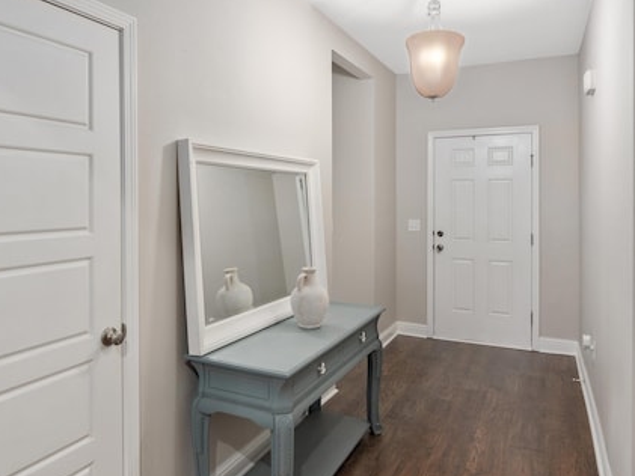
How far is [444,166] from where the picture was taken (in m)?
4.70

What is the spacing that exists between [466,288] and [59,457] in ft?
12.6

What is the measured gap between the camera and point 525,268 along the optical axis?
14.7 ft

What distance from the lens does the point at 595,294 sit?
2.95m

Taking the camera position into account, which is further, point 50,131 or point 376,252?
point 376,252

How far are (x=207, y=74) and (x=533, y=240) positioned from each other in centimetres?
339

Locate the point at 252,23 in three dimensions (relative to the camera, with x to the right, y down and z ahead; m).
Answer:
(-0.34, -1.13, 2.52)

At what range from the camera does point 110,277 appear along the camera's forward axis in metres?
1.75

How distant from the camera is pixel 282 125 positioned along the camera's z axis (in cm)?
281

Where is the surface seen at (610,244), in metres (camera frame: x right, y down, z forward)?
(1.36, 0.03, 2.27)

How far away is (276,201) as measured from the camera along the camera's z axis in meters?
2.65

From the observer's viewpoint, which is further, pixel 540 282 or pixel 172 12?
pixel 540 282

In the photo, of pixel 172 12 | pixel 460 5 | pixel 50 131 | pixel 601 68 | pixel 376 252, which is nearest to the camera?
pixel 50 131

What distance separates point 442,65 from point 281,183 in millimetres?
1030

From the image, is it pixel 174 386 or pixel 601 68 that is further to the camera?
pixel 601 68

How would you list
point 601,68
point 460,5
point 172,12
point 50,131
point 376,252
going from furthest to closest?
point 376,252 > point 460,5 > point 601,68 > point 172,12 > point 50,131

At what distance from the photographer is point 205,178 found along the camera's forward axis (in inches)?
83.8

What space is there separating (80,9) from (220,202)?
3.06ft

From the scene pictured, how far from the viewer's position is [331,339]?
2.29 m

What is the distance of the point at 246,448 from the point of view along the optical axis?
2523 mm

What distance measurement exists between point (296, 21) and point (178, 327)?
194 cm

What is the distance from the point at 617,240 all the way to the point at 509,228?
251 centimetres

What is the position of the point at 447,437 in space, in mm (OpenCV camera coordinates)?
(743, 1140, 2868)
